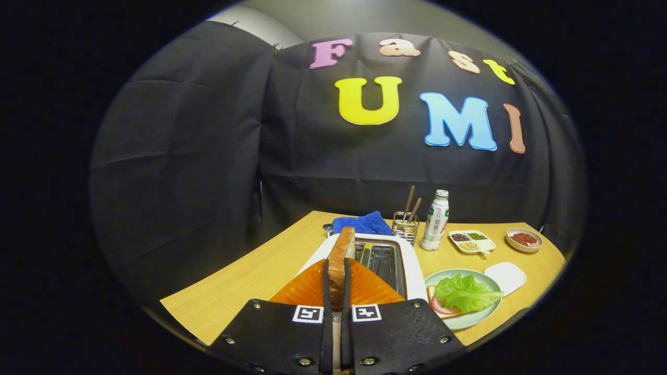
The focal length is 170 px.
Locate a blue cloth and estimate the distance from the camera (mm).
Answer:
(362, 224), 508 mm

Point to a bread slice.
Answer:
[341,255]

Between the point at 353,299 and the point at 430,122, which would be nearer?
the point at 353,299

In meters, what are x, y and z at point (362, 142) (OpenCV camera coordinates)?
(0.104, -0.259, 0.714)

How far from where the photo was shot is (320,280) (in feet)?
0.326

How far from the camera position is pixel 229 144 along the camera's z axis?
694mm

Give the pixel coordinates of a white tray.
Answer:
[505,276]

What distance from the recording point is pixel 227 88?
558 mm

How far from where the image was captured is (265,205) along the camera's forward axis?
960 mm

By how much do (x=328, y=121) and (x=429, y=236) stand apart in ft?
2.271

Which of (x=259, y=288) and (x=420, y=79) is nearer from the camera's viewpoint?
(x=259, y=288)

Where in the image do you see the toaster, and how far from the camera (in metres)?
(412, 260), 0.165 metres

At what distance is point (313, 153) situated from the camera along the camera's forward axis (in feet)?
2.598

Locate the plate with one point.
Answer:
(471, 317)

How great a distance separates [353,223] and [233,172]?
26.63 inches

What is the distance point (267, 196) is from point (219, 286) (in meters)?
0.733

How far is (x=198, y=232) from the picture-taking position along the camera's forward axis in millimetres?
580

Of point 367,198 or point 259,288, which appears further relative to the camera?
point 367,198

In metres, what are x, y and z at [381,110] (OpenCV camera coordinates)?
(0.187, -0.425, 0.654)

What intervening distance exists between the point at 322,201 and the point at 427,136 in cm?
59.4

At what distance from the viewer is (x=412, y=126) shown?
24.73 inches

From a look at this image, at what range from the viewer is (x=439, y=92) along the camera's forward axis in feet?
1.770

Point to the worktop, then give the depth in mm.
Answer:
(250,276), 320 mm
